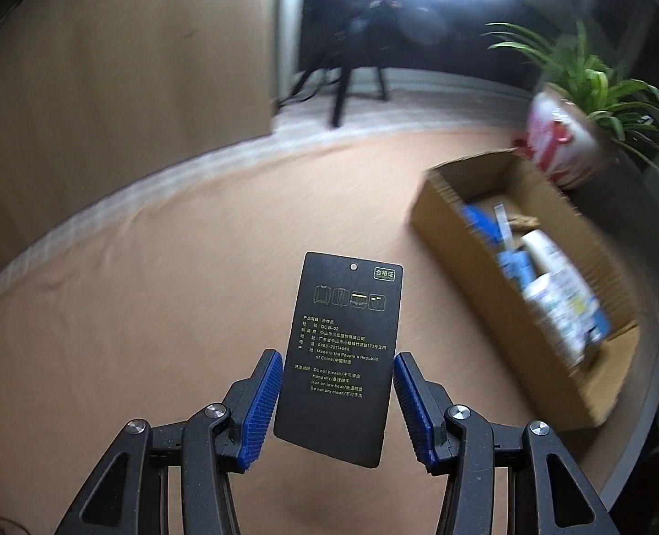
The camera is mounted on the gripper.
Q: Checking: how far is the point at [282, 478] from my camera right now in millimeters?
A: 156 mm
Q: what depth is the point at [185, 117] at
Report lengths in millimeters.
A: 266 mm
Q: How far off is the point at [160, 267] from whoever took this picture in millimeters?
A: 229 mm
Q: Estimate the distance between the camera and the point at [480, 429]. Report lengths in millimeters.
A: 63 mm
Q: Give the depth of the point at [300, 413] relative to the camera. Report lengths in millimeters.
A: 114 mm
